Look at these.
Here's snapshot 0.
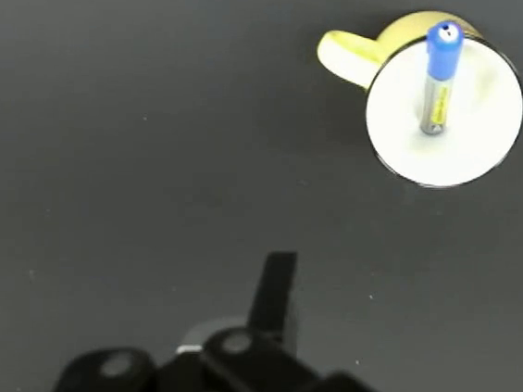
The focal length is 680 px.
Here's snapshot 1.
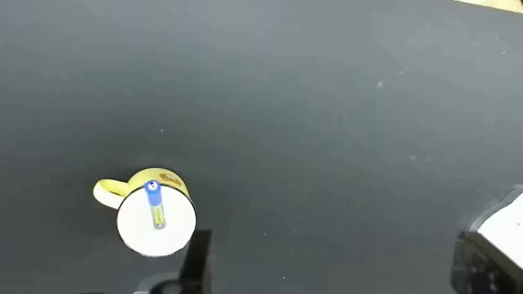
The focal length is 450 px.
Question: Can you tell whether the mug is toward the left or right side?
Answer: left

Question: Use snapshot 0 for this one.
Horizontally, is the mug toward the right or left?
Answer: right

